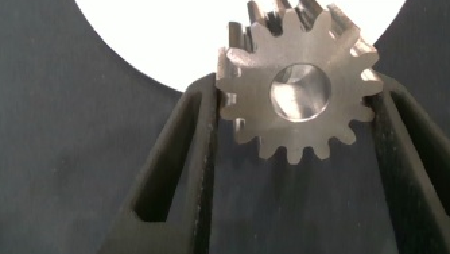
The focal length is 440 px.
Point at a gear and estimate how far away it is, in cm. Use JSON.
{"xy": [297, 77], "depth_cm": 11.3}
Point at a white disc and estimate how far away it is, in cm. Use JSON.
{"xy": [159, 11], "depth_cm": 16.3}
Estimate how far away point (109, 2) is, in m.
0.164
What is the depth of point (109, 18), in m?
0.165
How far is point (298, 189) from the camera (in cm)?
18.4
